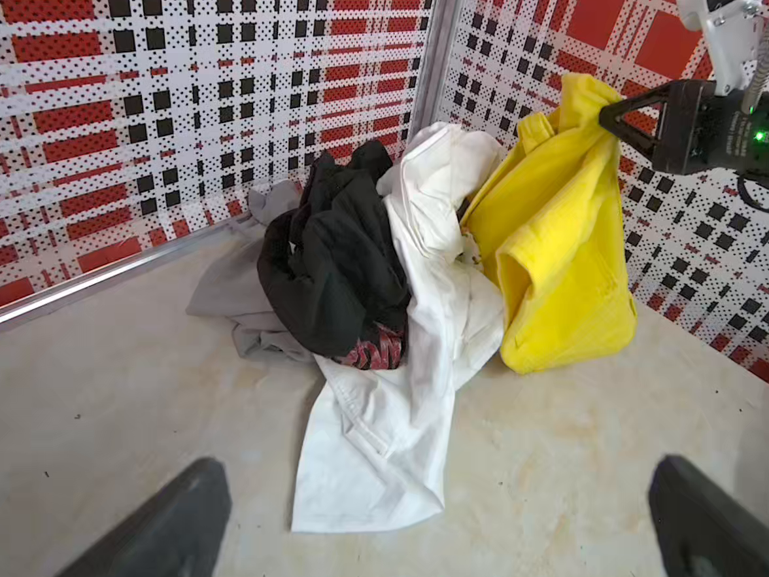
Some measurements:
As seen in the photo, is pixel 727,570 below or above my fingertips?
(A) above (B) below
B
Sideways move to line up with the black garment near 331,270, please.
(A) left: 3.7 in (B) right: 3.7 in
A
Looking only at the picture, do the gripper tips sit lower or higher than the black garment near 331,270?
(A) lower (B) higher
A
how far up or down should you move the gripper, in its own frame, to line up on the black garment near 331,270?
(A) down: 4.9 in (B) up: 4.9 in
A
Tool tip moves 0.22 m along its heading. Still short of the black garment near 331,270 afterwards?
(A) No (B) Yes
B
